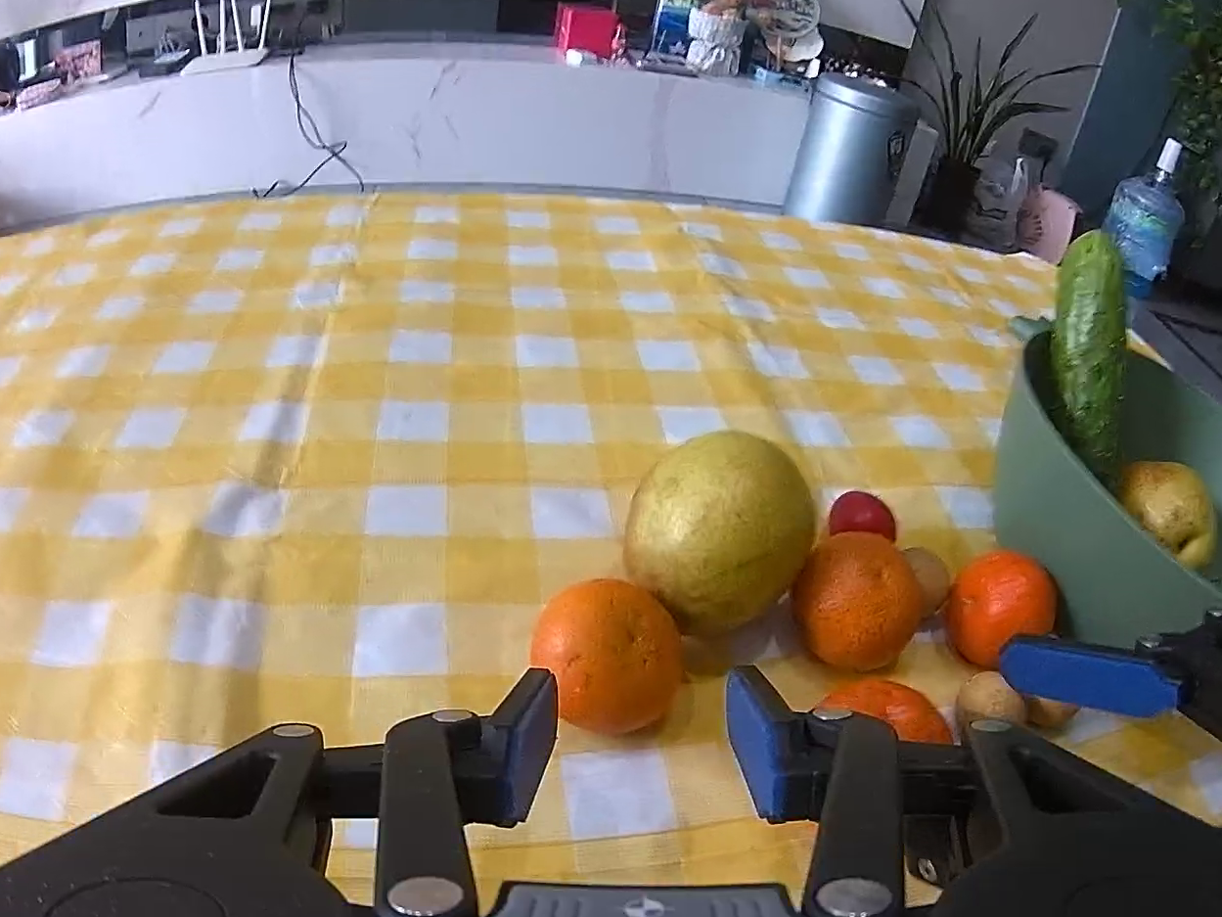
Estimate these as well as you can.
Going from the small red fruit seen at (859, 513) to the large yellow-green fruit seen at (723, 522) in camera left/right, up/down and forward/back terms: 6.0 cm to the left, 0.2 cm down and 5.9 cm back.
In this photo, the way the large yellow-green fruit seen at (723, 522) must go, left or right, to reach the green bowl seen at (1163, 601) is right.
